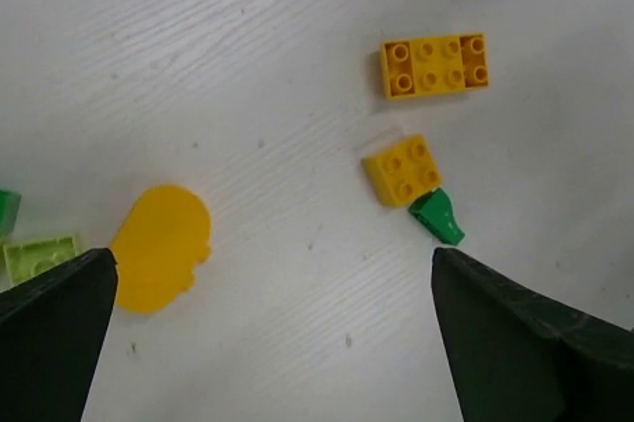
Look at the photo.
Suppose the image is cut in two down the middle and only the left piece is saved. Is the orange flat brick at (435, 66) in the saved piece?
No
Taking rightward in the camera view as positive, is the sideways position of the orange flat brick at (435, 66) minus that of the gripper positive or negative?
Positive
